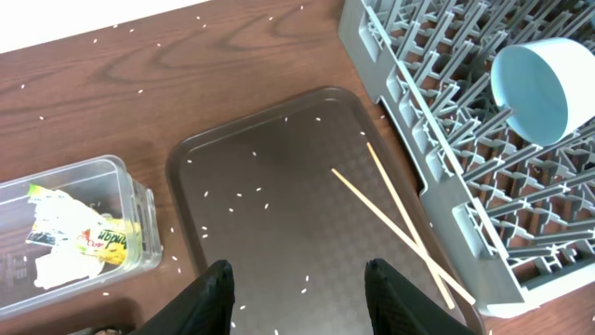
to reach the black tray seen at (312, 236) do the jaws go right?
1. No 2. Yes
2
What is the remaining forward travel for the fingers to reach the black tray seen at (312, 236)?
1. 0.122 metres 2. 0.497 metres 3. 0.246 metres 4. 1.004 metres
3
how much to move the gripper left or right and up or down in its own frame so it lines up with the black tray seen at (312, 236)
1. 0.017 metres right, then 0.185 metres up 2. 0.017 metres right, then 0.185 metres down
2
